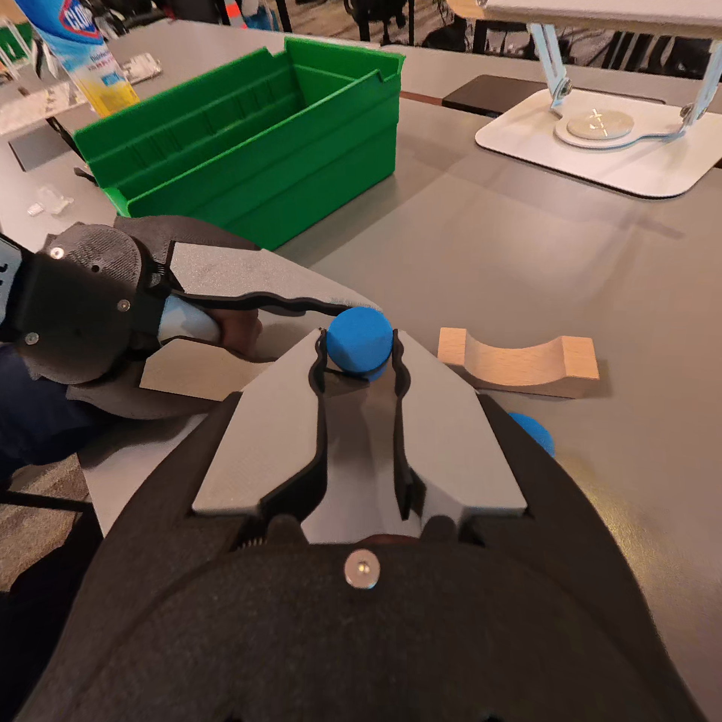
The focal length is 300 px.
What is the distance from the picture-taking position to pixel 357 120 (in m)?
0.290

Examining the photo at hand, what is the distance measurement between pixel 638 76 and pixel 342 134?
0.426 m

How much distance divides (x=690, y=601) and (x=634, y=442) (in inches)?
2.94

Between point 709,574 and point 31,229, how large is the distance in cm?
77.2

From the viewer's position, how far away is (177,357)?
0.136 metres

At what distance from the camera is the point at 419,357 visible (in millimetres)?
111

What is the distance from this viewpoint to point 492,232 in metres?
0.290

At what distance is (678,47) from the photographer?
1082 mm

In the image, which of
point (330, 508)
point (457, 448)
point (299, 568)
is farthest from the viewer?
point (330, 508)

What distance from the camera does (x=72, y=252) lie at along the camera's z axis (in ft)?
0.454

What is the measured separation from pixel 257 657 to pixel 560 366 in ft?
0.653

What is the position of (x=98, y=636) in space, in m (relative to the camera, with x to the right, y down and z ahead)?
(-0.039, 0.041, 0.045)

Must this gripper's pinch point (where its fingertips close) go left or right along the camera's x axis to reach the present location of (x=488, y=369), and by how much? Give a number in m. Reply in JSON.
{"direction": "right", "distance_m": 0.087}

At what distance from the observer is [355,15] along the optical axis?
2.190 metres

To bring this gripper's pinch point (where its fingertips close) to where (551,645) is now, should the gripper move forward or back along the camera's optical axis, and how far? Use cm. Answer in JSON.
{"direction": "back", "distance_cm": 11.1}

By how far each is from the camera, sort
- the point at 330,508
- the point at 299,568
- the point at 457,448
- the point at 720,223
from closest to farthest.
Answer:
the point at 299,568, the point at 457,448, the point at 330,508, the point at 720,223

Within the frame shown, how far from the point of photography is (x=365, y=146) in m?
0.315

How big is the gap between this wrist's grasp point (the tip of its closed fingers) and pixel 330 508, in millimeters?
112

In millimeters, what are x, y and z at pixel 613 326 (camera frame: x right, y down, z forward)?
(183, -25, 220)

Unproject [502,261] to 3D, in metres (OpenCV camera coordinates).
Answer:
(0.126, -0.088, 0.269)

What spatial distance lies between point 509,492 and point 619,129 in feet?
1.467

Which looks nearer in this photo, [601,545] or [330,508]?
[601,545]

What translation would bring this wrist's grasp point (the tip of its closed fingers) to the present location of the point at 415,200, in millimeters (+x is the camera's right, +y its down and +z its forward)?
(60, -162, 182)

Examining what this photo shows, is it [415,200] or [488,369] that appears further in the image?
[415,200]

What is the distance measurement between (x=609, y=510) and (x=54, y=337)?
0.940 ft

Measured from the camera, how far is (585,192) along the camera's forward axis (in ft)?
0.978

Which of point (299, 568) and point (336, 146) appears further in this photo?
point (336, 146)
